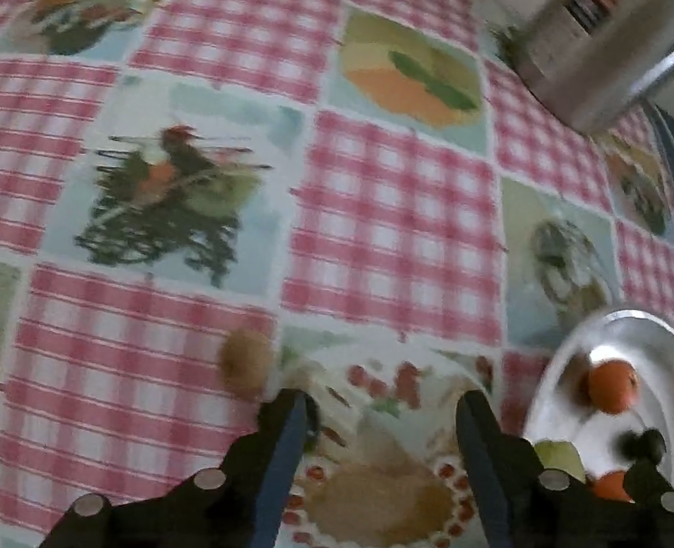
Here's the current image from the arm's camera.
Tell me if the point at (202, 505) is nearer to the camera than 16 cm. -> yes
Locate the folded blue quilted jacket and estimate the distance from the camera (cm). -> not in view
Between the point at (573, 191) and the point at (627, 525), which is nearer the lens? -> the point at (627, 525)
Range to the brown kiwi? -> 15.8 cm
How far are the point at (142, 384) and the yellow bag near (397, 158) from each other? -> no yellow bag in this image
